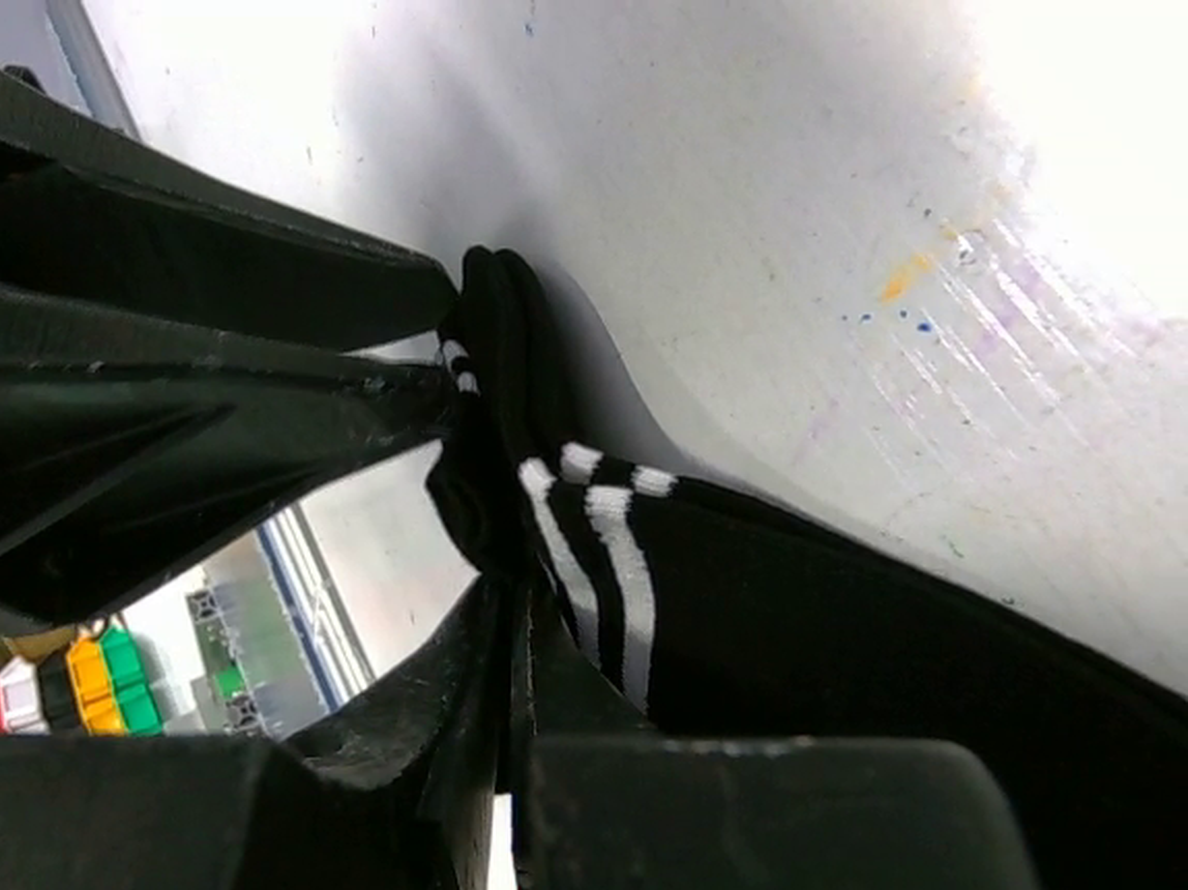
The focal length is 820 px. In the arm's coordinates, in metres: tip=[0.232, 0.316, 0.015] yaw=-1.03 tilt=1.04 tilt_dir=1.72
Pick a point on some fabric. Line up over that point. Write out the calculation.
Fabric: at (735, 615)
Spot straight below the gripper: (542, 582)
Offset right in the picture ≈ 0.051 m
Offset up in the picture ≈ 0.029 m, ignoring height (the point only appears below the landing spot because of the viewpoint)
Picture right, in the arm's axes = (cos(yaw), sin(yaw)) = (cos(-1.03), sin(-1.03)) = (0.515, -0.857)
Picture up, in the arm's axes = (-sin(yaw), cos(yaw)) = (0.857, 0.515)
Move = offset right · picture right + offset up · picture up = 0.051 · (0.515, -0.857) + 0.029 · (0.857, 0.515) = (0.051, -0.029) m
Target = tip + move = (0.232, 0.316) + (0.051, -0.029) = (0.283, 0.287) m
Length of the move = √(0.051² + (-0.029)²) = 0.059 m
Lined up before the move (within 0.02 m)? 0.059 ≥ 0.02, so no
